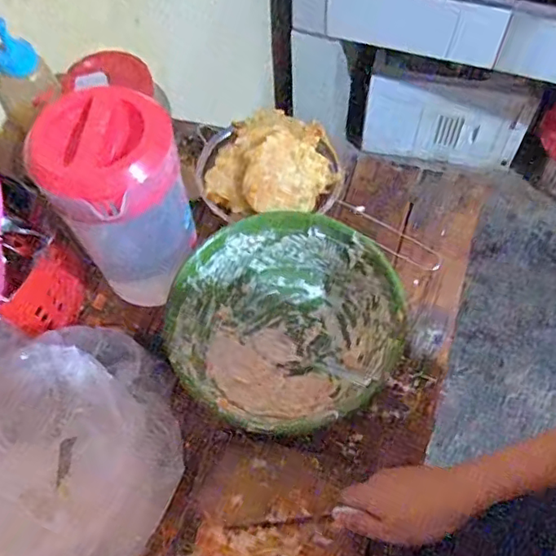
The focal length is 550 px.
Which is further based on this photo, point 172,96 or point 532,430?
point 172,96

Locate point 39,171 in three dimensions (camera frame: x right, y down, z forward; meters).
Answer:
(-0.205, -0.091, 0.489)

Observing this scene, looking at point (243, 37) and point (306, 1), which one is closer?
point (306, 1)

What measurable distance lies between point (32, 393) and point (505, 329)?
1.327 meters

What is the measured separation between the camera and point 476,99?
1.577m

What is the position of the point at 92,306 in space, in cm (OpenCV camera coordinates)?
(-22.7, 3.6, 68.0)

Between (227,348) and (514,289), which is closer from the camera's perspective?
(227,348)

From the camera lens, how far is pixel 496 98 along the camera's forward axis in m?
1.564

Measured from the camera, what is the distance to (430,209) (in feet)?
2.396

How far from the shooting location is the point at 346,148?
177.2 centimetres

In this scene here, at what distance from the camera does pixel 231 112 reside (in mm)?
1659

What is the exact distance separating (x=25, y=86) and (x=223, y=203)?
28.0 cm

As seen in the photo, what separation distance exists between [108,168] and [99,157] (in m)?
0.011

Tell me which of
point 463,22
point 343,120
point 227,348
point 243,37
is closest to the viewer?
point 227,348

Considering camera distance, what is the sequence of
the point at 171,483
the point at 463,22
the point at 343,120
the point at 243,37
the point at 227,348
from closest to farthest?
1. the point at 171,483
2. the point at 227,348
3. the point at 463,22
4. the point at 243,37
5. the point at 343,120

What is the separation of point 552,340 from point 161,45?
1.315 metres

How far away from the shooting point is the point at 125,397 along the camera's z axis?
0.454 meters

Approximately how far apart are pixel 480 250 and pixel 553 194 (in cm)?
31.9

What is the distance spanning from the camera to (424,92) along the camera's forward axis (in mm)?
1575

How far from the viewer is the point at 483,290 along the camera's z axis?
1.555 metres

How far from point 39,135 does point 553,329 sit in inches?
57.03

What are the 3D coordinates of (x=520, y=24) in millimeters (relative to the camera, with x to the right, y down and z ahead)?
(538, -558, 1270)

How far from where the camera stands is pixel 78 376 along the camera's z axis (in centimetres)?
45.0
